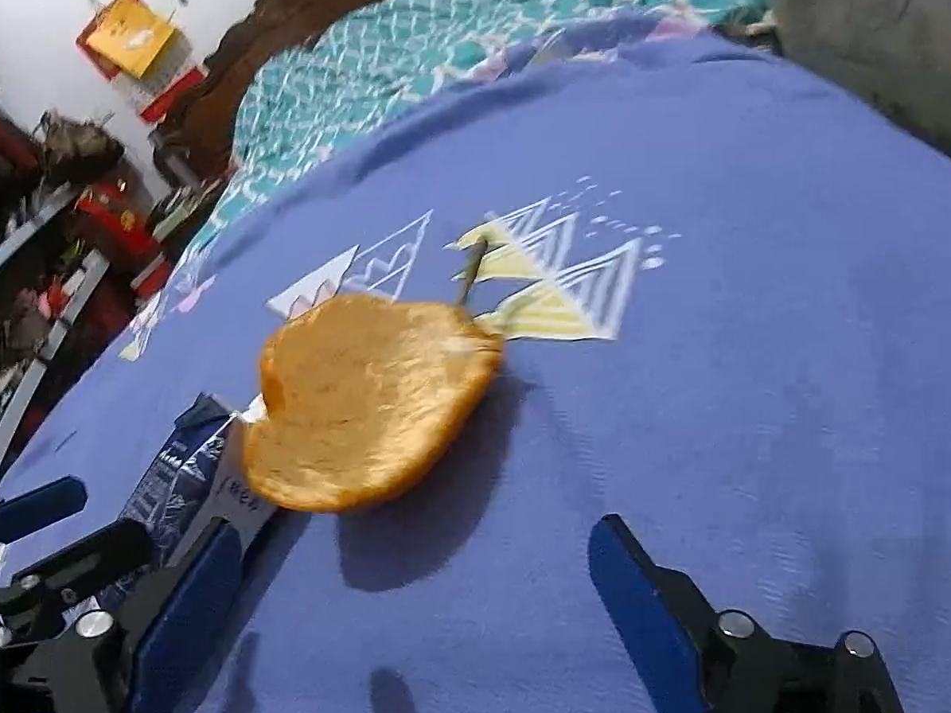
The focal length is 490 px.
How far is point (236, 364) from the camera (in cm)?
33.3
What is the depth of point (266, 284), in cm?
41.4
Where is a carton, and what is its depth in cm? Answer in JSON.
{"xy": [192, 473], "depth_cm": 17.3}
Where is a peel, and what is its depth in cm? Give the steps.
Pixel: (371, 402)
Edge pixels: (262, 398), (472, 412)
Size in the image = sqrt((472 - 262)**2 + (412 - 398)**2) = 210 px
Real size ~ 7.6 cm
Depth = focal length * real size / size in the image = 490 * 7.6 / 210 = 17.7 cm
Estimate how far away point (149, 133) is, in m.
1.916
